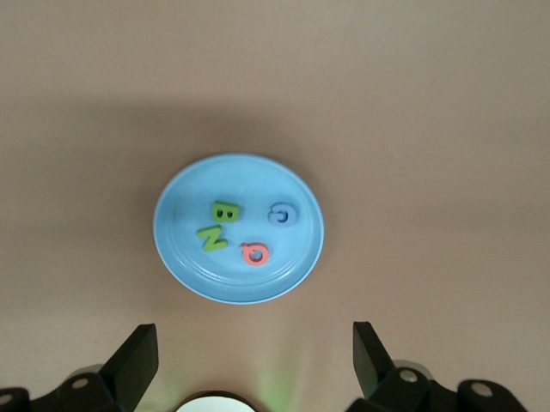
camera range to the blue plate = 16.4 inches
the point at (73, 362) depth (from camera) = 19.4 inches
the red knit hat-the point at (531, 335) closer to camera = not in view
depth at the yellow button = can't see any yellow button
